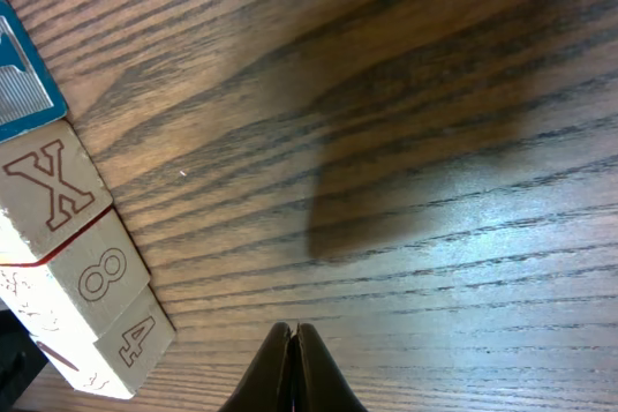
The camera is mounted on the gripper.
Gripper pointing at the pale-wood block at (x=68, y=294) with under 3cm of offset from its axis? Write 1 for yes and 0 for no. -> 0
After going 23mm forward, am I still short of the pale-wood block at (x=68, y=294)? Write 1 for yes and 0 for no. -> 0
